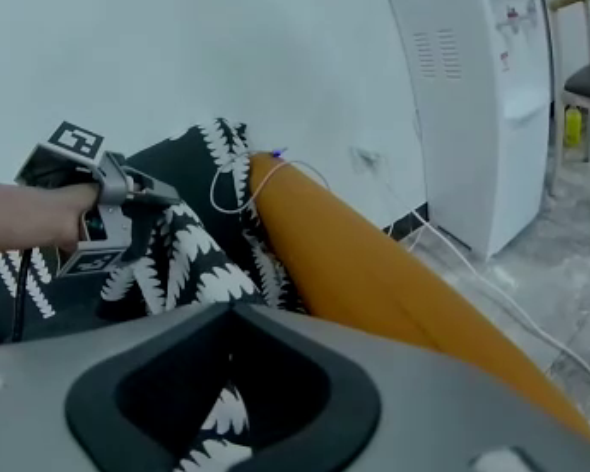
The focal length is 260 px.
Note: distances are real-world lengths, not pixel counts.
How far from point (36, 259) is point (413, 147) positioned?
110.9 centimetres

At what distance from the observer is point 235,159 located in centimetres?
50.5

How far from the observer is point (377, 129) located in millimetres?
710

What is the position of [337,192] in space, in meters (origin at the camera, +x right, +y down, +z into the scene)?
(0.127, -0.124, 0.762)

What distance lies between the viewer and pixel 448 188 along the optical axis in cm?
80.5

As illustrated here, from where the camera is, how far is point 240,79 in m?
0.505

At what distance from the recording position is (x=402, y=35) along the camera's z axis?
582 millimetres

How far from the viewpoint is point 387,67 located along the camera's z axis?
629 millimetres

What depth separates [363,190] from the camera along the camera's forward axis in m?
0.797

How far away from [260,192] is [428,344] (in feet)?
1.151

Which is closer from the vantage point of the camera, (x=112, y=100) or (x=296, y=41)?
(x=112, y=100)

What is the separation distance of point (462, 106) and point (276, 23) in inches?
20.04

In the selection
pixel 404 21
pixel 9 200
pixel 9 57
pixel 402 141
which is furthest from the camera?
pixel 402 141

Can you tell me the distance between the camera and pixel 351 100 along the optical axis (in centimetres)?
63.6

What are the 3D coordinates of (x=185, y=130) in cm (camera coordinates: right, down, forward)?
(-23.3, -22.5, 49.2)

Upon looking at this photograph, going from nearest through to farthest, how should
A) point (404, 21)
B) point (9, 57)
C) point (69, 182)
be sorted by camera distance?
point (69, 182), point (9, 57), point (404, 21)

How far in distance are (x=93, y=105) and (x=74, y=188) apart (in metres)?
0.385

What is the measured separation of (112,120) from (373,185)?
0.748m

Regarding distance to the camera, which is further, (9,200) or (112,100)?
(112,100)

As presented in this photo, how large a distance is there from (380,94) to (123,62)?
66.7cm

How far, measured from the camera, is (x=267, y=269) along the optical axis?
1.667 ft

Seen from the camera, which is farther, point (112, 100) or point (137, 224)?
point (112, 100)

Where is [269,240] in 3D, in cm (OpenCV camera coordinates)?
(-4.8, 0.9, 50.3)
